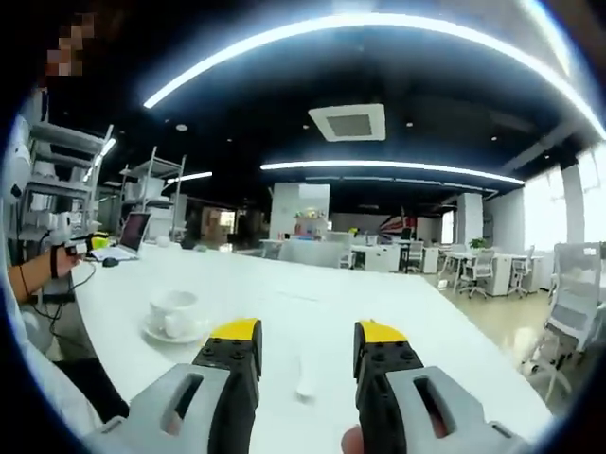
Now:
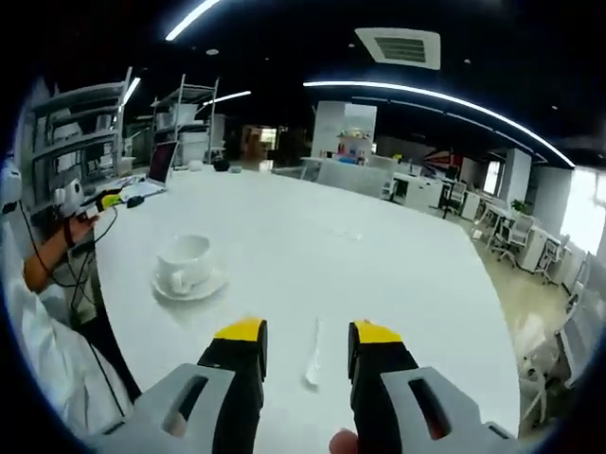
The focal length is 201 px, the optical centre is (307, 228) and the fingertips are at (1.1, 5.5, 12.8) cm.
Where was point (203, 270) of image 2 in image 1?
[189, 319]
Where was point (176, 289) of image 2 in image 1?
[169, 332]
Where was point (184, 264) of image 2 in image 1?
[174, 310]
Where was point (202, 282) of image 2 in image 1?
[189, 329]
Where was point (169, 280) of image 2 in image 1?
[160, 324]
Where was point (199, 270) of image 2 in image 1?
[187, 319]
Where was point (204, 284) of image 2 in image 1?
[190, 331]
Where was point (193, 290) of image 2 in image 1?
[182, 335]
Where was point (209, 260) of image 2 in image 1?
[194, 312]
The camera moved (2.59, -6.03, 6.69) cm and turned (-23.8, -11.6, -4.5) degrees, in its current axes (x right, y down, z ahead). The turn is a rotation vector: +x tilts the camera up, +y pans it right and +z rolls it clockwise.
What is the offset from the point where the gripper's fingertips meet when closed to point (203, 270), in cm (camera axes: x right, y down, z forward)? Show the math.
In image 1: (189, 319)
Lens distortion: too large to triangulate
Depth ~ 29.3 cm
Right of the camera ~ -17.2 cm
Down from the camera ~ 6.9 cm
Offset = (right, down, depth) - fingertips = (-17.2, 6.9, 29.3) - (1.1, 5.5, 12.8) = (-18.3, 1.4, 16.5) cm
Would closing now pinch that exact spot? no
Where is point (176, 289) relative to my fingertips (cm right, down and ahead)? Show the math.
In image 1: (169, 332)
Lens distortion: too large to triangulate
Depth ~ 23.8 cm
Right of the camera ~ -19.2 cm
Down from the camera ~ 9.0 cm
Offset = (right, down, depth) - fingertips = (-19.2, 9.0, 23.8) - (1.1, 5.5, 12.8) = (-20.3, 3.5, 11.0) cm
Would closing now pinch that exact spot? no
